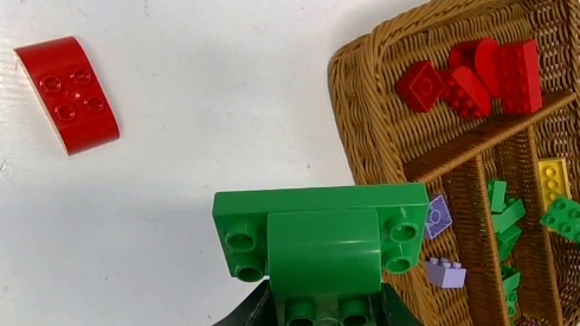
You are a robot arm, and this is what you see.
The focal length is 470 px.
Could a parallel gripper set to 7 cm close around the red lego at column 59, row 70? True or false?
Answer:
true
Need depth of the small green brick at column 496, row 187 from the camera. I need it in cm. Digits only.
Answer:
46.9
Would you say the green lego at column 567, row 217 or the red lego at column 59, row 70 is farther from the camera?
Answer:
green lego
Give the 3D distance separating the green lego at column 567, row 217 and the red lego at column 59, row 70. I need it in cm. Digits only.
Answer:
41.0
